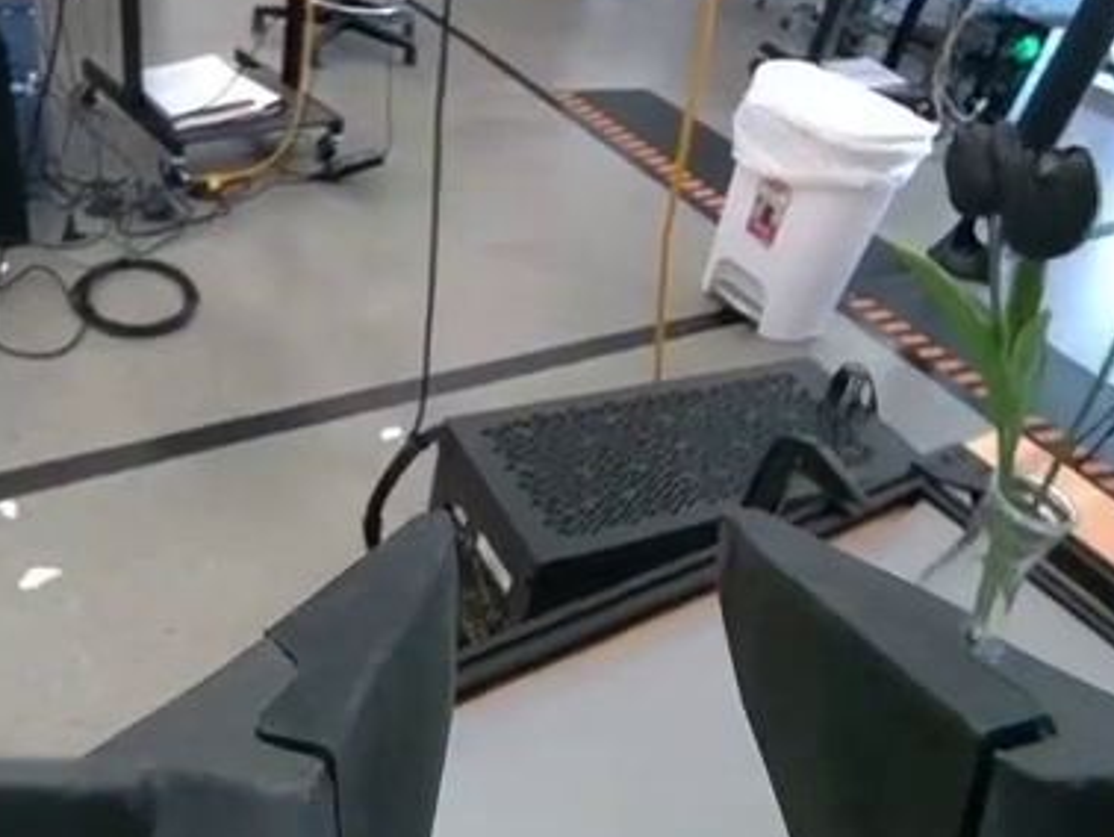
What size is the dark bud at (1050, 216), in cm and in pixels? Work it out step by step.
Physical size: about 4.3 cm
Edge pixels: (1050, 154), (1050, 257)
Apparent size = 257 - 154 = 103 px
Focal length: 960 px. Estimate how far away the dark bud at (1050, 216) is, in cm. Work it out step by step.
Distance = focal length * physical size / apparent size = 960 * 4.3 / 103 = 40.1 cm
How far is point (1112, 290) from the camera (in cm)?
311.7
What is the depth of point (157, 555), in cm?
159.8
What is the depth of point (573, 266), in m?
2.653
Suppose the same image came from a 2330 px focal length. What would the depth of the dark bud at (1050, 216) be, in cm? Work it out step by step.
Distance = focal length * physical size / apparent size = 2330 * 4.3 / 103 = 97.3 cm
